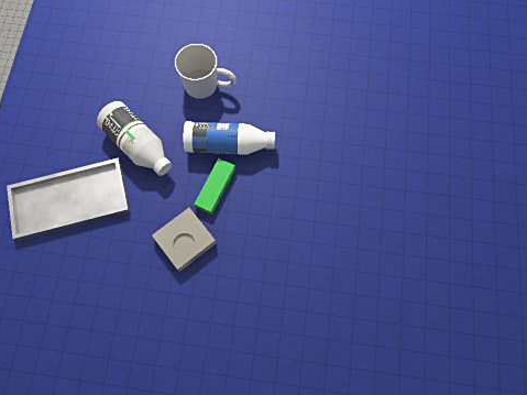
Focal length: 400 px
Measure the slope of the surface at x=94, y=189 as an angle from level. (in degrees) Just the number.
0
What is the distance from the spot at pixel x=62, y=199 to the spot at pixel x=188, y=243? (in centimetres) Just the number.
24.4
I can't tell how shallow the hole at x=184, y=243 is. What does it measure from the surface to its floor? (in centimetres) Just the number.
0.5
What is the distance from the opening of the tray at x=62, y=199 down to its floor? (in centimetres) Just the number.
1.1
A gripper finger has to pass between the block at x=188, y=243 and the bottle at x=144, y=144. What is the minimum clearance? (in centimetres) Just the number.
7.8
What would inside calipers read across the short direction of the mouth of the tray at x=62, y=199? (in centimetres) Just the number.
8.5
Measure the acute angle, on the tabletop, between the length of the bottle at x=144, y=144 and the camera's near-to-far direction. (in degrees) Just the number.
50
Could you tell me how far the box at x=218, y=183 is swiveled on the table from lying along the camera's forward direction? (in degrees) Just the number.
20
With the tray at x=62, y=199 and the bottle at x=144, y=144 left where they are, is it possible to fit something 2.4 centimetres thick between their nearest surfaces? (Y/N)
N
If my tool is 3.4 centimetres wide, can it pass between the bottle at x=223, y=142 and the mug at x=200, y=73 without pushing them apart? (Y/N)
Y
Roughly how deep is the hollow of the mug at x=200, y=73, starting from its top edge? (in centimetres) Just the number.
6.7
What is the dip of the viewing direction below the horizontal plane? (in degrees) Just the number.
73
